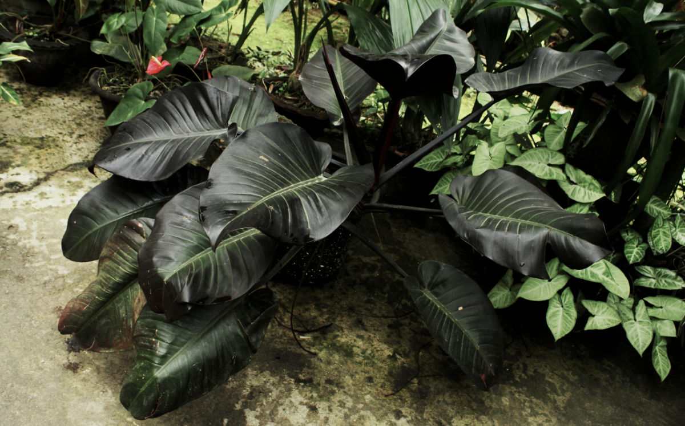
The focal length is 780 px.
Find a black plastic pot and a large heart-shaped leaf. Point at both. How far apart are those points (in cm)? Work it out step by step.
Black plastic pot: pixel (317, 261), depth ≈ 187.8 cm
Large heart-shaped leaf: pixel (184, 127), depth ≈ 169.3 cm
Gap in the image plane ≈ 41.2 cm
Depth gap = 187.8 − 169.3 = 18.5 cm
Total distance = √(gap in the image plane² + depth gap²) = √(41.2² + 18.5²) = 45.2 cm
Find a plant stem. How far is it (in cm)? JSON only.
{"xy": [432, 143], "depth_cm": 169.0}
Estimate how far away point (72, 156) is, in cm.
220.3
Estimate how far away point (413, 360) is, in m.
1.816
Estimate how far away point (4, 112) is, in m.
2.315
